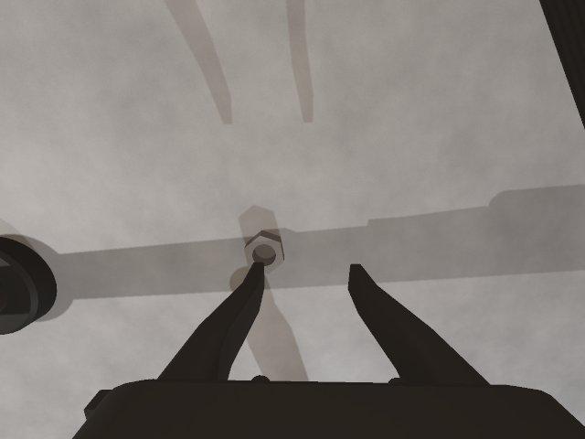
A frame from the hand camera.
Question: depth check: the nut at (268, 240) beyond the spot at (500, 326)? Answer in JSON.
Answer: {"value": false}

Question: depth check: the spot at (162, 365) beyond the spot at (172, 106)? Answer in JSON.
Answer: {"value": true}

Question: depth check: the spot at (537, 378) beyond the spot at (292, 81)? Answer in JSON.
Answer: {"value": true}

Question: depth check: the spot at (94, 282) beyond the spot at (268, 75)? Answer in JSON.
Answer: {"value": true}

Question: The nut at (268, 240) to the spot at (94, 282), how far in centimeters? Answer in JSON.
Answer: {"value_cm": 17.6}

